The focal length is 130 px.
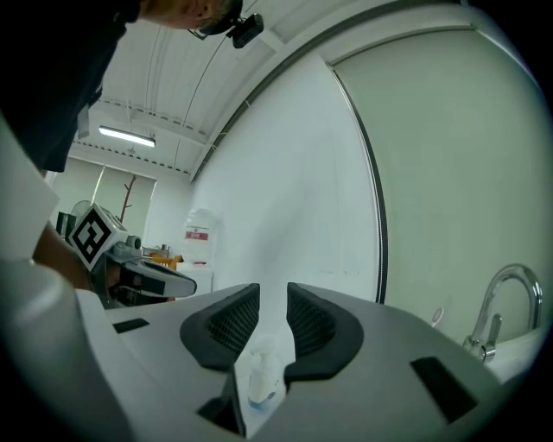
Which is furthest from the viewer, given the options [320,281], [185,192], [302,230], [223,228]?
[185,192]

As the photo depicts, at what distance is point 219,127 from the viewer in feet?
5.218

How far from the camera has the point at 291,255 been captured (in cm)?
44.3

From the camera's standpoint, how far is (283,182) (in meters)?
0.565

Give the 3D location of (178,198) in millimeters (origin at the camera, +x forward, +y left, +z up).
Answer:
(2638, 2328, 451)

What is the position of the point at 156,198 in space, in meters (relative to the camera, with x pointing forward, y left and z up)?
(2.337, 2.742, 0.436)

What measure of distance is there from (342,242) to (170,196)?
3.502 metres

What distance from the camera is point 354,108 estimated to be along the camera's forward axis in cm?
47.4

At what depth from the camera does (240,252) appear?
68.5 cm

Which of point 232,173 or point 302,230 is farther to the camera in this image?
point 232,173

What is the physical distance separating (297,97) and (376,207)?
859 millimetres

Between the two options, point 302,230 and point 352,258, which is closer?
point 352,258

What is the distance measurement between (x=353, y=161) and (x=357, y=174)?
0.173 ft

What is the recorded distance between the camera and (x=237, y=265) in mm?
683

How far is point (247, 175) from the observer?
33.21 inches

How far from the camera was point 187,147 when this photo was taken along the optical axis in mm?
1938

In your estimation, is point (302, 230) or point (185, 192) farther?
point (185, 192)

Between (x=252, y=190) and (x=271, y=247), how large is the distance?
0.376 meters

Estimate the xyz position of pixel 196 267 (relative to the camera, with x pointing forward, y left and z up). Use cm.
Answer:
(88.7, 62.7, -39.0)

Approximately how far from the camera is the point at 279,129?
0.712 m

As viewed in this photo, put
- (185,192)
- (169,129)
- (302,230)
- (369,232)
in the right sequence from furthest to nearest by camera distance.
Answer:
(185,192), (169,129), (302,230), (369,232)

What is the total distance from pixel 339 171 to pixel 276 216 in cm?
29.9

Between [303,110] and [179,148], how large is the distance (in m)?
2.482
